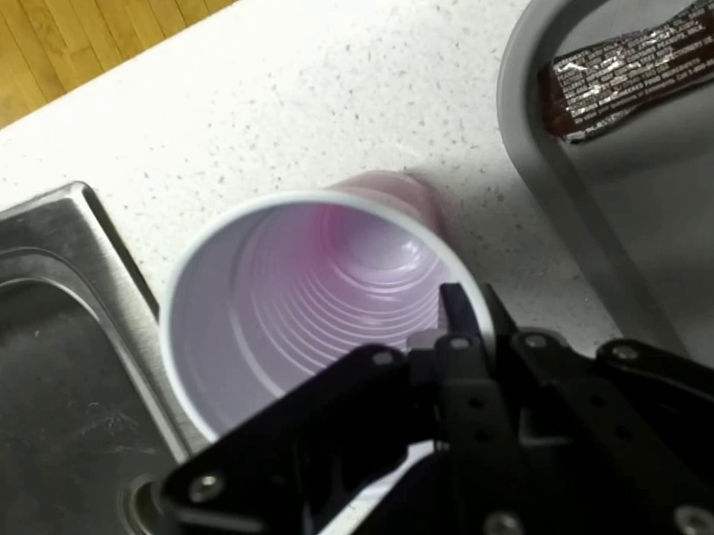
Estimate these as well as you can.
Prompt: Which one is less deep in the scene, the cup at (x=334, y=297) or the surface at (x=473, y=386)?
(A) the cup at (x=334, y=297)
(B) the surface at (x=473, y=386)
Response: B

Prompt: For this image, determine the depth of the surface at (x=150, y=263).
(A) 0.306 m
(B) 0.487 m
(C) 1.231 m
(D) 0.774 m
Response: A

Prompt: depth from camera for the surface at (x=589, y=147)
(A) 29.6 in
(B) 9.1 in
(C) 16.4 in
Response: B

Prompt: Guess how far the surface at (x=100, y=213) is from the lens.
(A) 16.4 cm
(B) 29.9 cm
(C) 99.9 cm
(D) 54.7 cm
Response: B

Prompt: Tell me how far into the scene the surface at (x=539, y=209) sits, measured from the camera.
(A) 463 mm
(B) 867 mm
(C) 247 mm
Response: C

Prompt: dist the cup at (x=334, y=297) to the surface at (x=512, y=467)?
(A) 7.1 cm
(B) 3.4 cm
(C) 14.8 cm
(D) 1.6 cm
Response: C

